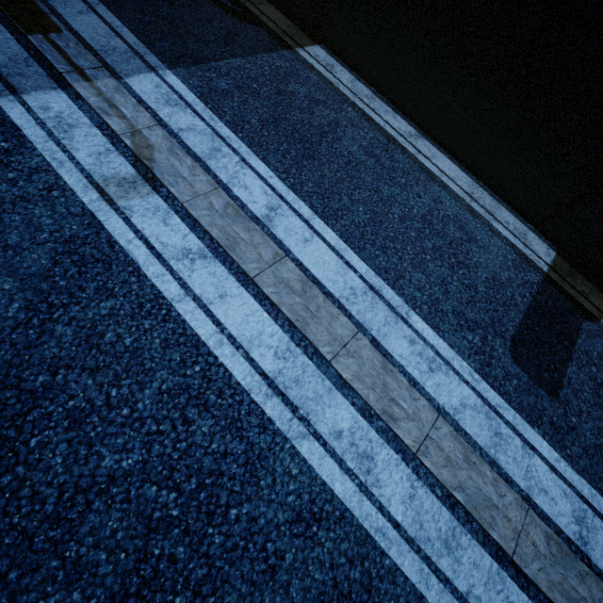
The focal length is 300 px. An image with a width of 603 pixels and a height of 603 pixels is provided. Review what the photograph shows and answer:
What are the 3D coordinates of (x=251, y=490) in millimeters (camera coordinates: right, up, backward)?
(-419, -1571, -2508)

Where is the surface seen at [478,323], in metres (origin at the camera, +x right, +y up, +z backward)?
(2.42, -0.30, -4.13)

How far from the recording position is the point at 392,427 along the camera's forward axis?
309 centimetres

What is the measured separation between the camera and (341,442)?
2.89 meters

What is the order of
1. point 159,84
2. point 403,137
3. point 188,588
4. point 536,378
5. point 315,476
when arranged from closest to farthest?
point 188,588
point 315,476
point 536,378
point 159,84
point 403,137

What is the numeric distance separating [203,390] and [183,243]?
1.63 metres

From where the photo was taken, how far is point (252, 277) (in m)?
3.40

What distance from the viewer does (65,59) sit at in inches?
158

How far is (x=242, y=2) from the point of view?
6.24 metres

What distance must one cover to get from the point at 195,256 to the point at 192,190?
94cm

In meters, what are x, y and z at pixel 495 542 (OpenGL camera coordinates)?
(1.87, -2.33, -2.92)

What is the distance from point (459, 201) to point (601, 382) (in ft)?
11.3

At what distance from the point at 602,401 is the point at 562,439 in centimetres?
112

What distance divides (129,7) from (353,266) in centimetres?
578

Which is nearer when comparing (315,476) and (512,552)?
(315,476)

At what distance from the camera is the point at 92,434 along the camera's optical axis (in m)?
2.36

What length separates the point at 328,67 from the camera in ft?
20.0

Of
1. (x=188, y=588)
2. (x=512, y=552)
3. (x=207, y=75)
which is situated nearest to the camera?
(x=188, y=588)

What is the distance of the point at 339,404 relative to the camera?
308cm

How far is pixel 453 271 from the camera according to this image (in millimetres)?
4453

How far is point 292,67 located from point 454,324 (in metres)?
5.47

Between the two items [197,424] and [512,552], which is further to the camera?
[512,552]

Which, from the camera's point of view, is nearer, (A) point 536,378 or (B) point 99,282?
(B) point 99,282
